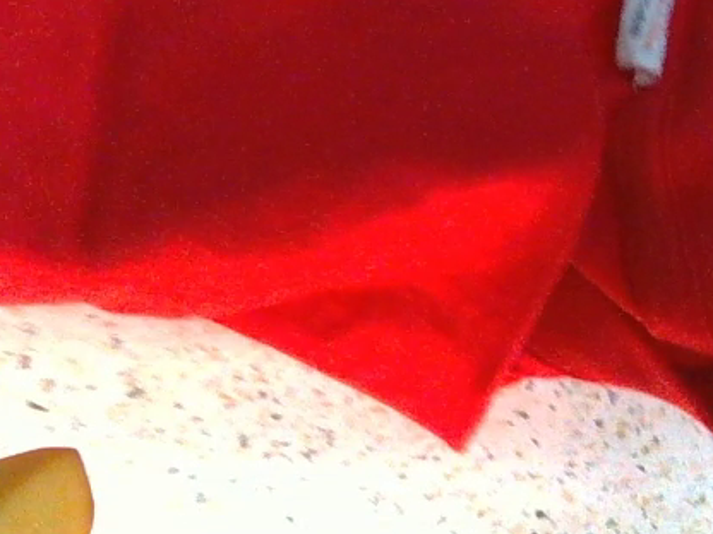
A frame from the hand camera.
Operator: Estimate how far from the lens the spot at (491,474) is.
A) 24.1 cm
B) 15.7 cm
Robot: B
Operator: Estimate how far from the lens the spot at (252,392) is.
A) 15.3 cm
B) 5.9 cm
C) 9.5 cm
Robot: A
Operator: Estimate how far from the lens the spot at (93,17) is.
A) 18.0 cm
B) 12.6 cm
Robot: B
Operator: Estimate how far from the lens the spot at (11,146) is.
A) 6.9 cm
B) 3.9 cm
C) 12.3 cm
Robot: C
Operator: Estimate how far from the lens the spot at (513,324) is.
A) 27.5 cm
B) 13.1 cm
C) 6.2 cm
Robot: B
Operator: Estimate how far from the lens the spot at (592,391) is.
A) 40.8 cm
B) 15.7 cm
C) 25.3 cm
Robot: B
